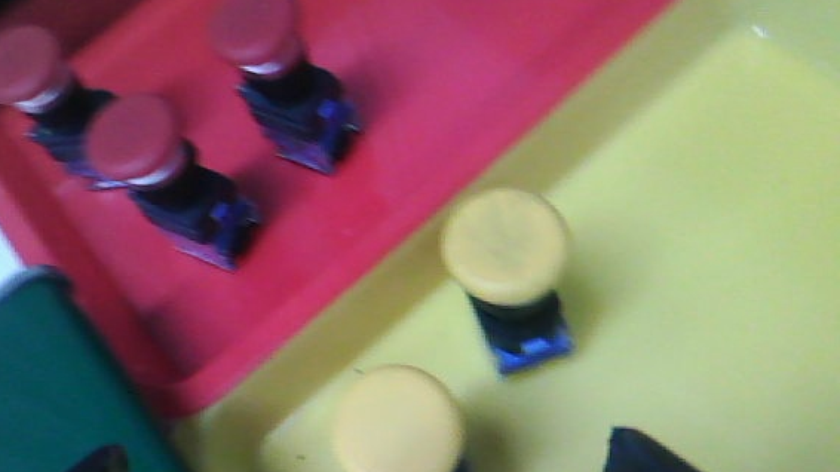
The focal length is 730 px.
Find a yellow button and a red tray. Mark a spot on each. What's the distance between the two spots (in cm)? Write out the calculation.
Yellow button: at (396, 426), depth ≈ 20.4 cm
Red tray: at (456, 52), depth ≈ 34.9 cm
Gap in the image plane ≈ 15.6 cm
Depth gap = 34.9 − 20.4 = 14.5 cm
Distance = √(gap in the image plane² + depth gap²) = √(15.6² + 14.5²) = 21.3 cm
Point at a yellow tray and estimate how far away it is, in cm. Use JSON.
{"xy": [689, 166], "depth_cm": 29.7}
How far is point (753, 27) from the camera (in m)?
0.32
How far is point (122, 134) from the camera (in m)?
0.27
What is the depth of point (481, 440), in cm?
27.4
